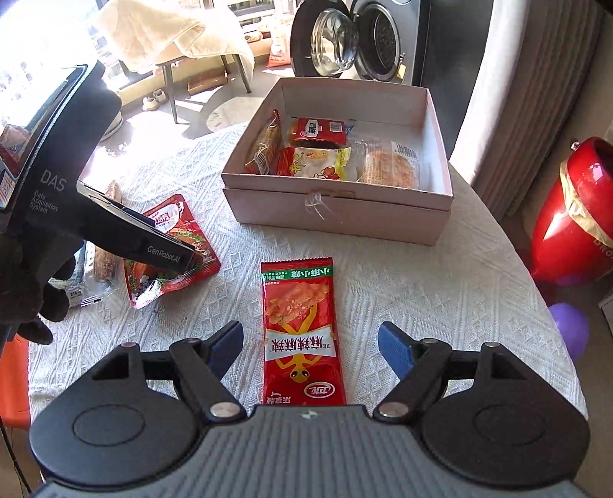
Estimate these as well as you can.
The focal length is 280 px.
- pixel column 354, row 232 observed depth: 254 millimetres.
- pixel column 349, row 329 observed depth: 217 millimetres.
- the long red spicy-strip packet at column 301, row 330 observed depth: 210 millimetres.
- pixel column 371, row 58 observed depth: 1041 millimetres.
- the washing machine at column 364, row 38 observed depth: 978 millimetres.
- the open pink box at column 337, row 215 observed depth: 239 millimetres.
